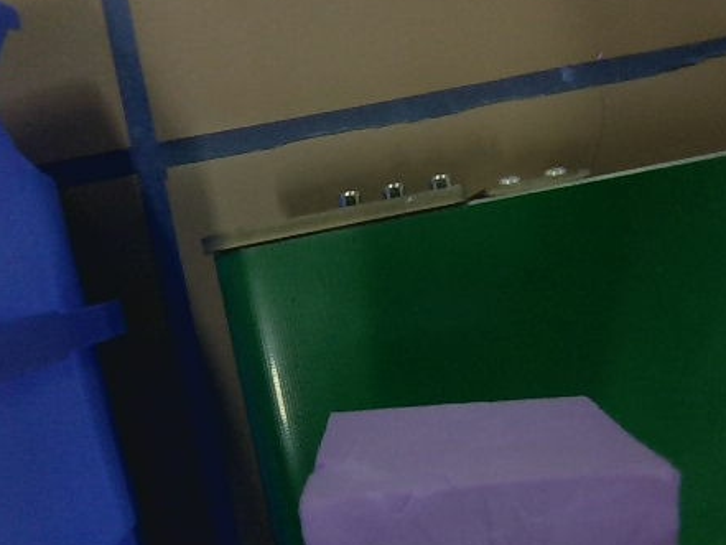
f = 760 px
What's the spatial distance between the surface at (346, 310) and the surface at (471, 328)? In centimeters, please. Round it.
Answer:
4 centimeters
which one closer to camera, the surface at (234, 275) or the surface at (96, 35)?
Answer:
the surface at (234, 275)
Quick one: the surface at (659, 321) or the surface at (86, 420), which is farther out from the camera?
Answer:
the surface at (86, 420)
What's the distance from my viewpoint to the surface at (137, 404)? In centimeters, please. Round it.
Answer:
30 centimeters
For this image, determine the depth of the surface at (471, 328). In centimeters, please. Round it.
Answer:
23 centimeters
